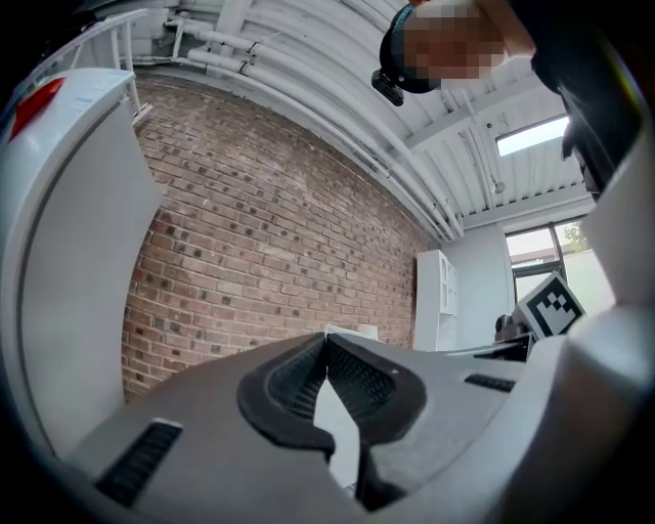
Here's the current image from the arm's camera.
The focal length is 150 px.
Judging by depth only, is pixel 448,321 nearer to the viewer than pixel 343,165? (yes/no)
no

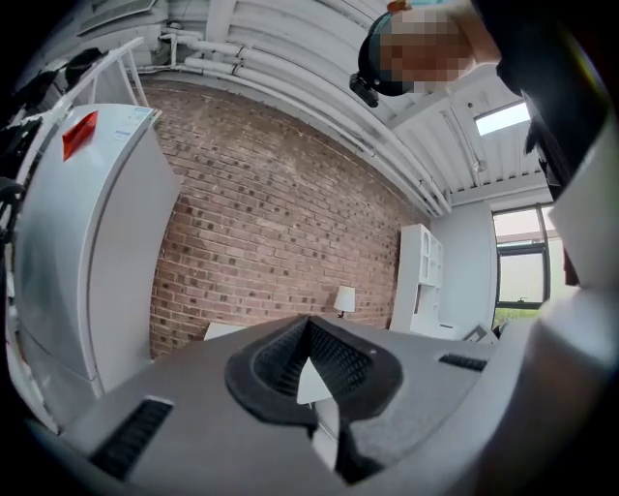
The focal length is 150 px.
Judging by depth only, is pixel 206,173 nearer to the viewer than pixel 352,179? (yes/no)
yes

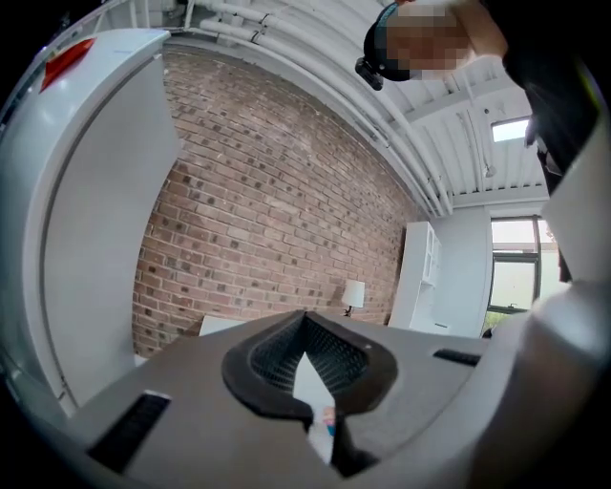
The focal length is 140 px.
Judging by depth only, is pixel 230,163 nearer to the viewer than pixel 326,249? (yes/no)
yes

